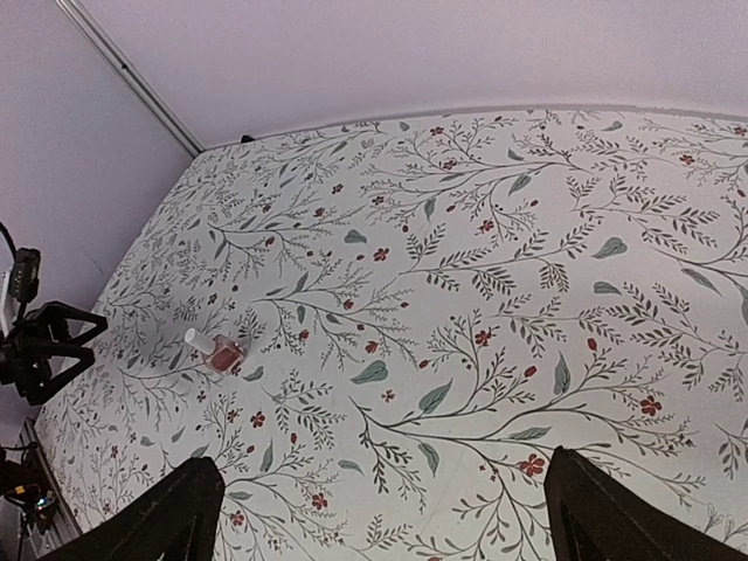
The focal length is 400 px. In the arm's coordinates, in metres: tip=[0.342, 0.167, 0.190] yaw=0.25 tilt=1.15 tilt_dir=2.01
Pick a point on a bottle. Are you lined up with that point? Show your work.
Bottle: at (219, 352)
Where the gripper would land if lowered straight down: (492, 512)
Offset right in the picture ≈ -0.243 m
Offset up in the picture ≈ 0.164 m
Picture right, in the arm's axes = (cos(yaw), sin(yaw)) = (cos(0.25), sin(0.25)) = (0.969, 0.247)
Picture up, in the arm's axes = (-sin(yaw), cos(yaw)) = (-0.247, 0.969)
Move = offset right * picture right + offset up * picture up = -0.243 * (0.969, 0.247) + 0.164 * (-0.247, 0.969) = (-0.276, 0.099) m
New position = tip + move = (0.342, 0.167) + (-0.276, 0.099) = (0.066, 0.266) m
Length of the move = sqrt((-0.276)^2 + 0.099^2) = 0.293 m
Lined up (within 0.02 m)? 0.293 >= 0.02, so no
